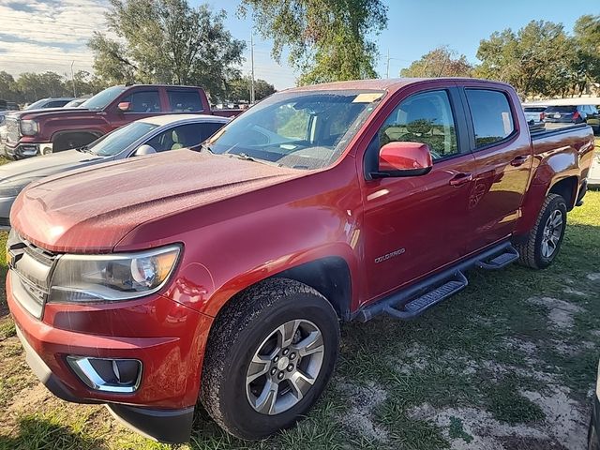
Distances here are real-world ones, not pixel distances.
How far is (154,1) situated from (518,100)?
105ft

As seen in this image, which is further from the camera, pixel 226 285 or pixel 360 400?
pixel 360 400

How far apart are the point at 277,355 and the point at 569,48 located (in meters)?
48.6

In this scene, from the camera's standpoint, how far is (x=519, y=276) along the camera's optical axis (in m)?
4.49

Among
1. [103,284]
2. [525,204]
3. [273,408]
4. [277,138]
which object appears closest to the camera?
[103,284]

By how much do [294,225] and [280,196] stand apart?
0.54 ft

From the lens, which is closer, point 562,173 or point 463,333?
point 463,333

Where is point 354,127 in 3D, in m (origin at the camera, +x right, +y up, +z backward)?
(0.34, 0.60, -2.68)

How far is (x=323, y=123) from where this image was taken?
2.92 meters

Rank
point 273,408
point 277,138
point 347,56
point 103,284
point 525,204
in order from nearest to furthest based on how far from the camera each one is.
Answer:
point 103,284, point 273,408, point 277,138, point 525,204, point 347,56

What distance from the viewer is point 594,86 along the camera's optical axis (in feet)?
156

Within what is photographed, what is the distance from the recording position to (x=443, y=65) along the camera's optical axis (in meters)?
46.4

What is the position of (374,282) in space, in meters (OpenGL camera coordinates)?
(0.47, -0.37, -2.73)

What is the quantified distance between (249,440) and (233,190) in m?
1.27

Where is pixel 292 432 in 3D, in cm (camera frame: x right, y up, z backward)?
(-4, -112, -233)

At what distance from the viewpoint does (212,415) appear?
2090 mm

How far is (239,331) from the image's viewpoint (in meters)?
2.00

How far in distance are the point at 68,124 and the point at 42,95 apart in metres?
75.0

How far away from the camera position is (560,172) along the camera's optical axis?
4387mm

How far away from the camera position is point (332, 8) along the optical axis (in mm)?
15672

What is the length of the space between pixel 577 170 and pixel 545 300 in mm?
1688

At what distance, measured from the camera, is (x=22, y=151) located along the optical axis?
26.9 ft

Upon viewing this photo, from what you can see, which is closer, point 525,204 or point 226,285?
point 226,285
